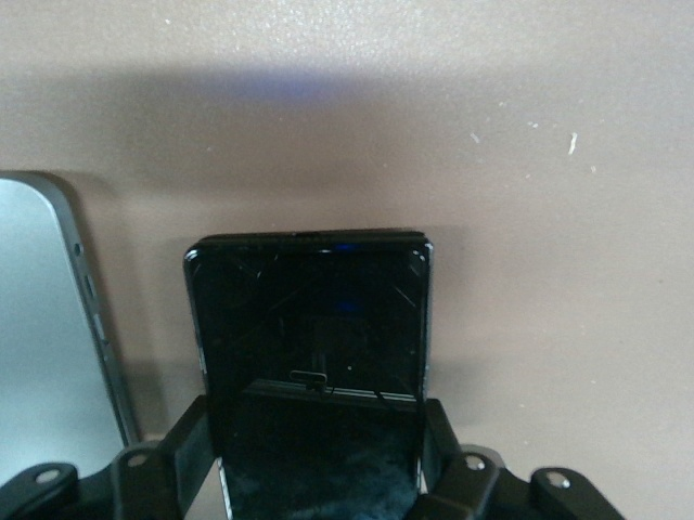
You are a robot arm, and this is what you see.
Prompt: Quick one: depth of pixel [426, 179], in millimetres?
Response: 123 mm.

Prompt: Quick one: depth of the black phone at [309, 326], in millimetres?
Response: 127 mm.

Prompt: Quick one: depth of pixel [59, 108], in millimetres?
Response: 110 mm.

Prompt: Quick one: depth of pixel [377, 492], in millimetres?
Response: 144 mm.

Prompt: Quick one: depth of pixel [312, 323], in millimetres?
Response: 126 mm.

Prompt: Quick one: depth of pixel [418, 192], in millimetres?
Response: 124 mm.

